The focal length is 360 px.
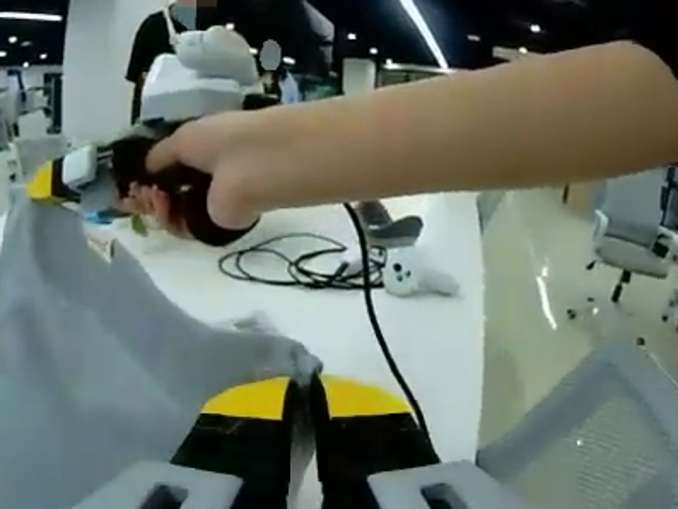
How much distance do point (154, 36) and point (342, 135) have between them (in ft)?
5.192

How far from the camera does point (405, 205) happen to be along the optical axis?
1194mm

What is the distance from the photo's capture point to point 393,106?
15.5 cm

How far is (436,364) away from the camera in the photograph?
434 millimetres

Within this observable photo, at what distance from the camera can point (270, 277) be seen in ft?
2.034

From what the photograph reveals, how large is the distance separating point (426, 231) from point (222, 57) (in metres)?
0.809

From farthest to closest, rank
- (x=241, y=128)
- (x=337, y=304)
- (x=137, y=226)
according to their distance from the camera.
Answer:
(x=137, y=226), (x=337, y=304), (x=241, y=128)

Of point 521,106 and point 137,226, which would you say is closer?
point 521,106

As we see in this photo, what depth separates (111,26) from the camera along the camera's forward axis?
226.4 centimetres

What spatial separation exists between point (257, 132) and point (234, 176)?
25mm

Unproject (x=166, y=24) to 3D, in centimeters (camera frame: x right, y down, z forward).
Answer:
(-75.5, -99.2, 122.1)

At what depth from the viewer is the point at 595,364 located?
232mm

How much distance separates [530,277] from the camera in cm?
268.1

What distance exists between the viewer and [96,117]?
2.549 m

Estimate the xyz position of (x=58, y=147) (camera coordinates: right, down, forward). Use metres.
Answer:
(-2.124, -0.750, 2.055)

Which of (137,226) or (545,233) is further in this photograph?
(545,233)

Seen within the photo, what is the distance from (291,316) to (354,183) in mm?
371
